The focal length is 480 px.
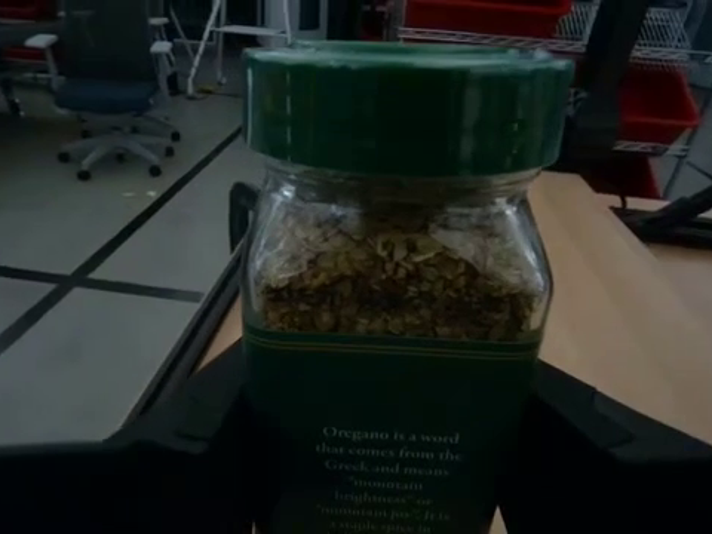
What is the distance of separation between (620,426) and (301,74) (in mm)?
62

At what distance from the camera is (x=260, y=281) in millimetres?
68

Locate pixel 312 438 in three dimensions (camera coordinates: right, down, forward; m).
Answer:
(-0.007, 0.027, 0.074)

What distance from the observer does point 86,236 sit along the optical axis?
6.957 feet

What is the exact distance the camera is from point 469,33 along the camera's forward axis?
1.79 meters

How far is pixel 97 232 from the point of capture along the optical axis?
215.8 cm

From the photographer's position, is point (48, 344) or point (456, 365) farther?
point (48, 344)

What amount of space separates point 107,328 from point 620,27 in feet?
5.30

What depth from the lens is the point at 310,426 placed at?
0.240ft

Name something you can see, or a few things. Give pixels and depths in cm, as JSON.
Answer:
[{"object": "label", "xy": [300, 447], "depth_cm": 7.4}]

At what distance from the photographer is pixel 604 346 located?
20.8 centimetres

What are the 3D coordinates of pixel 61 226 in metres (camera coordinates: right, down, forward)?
(-1.386, -0.192, 2.178)

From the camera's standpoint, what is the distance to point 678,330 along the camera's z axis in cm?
22.4

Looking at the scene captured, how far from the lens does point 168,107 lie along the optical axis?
4.16 meters

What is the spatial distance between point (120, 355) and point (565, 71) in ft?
5.42

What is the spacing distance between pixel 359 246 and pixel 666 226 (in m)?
0.75

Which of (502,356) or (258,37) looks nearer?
(502,356)
